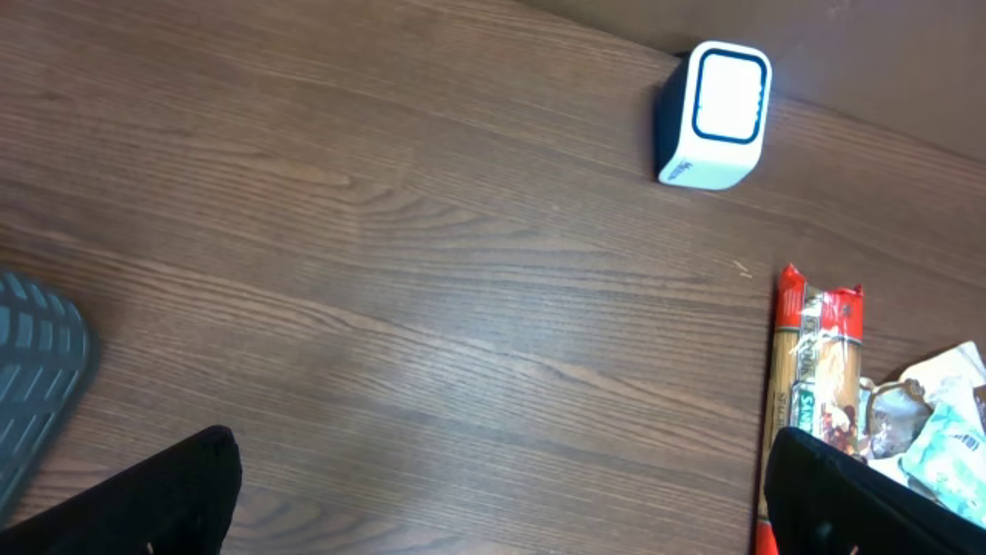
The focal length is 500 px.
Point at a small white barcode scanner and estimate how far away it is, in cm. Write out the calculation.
Location: (710, 114)
Opposite edges: (700, 187), (720, 42)
Span in pixels = √((720 - 700)² + (187 - 42)²) = 146 px
Physical span ≈ 13.8 cm
Distance = focal length · physical span / span in pixels = 500 · 13.8 / 146 = 47.3 cm
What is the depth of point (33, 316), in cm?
31.4
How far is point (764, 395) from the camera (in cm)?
50.1
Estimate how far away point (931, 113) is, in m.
0.577
